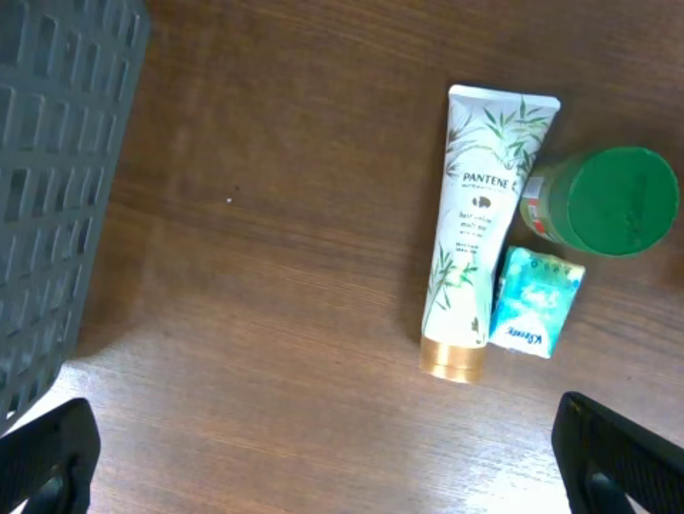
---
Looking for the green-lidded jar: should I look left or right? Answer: Right
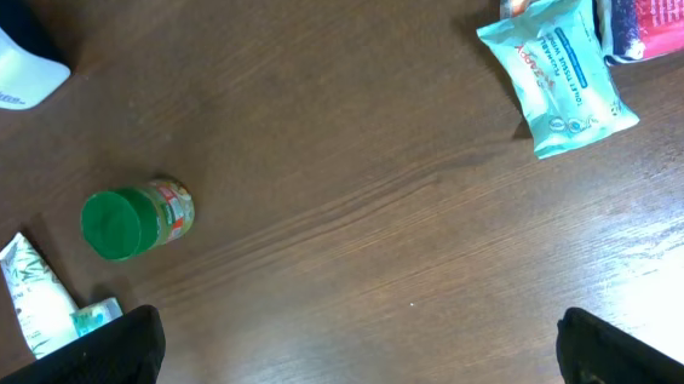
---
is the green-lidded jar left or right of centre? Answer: Left
